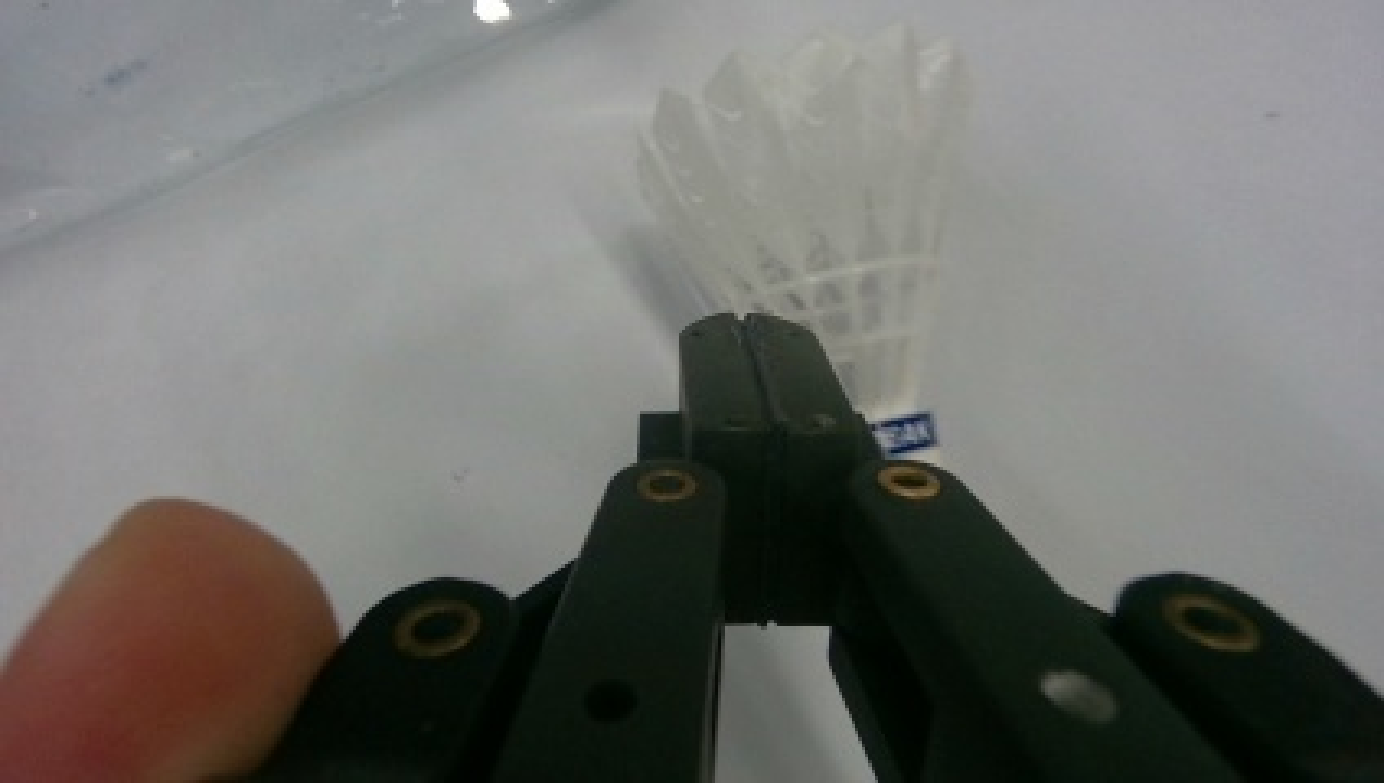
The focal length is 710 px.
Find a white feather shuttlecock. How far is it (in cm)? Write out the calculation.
Pixel: (824, 197)
Edges: (646, 201), (941, 237)
Apparent size = √((941 - 646)² + (237 - 201)²) = 297 px
Real size ≈ 6.4 cm
Depth = focal length · real size / apparent size = 710 · 6.4 / 297 = 15.3 cm
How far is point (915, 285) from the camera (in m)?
0.142
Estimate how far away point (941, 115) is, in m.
0.164
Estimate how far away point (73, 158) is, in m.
0.169
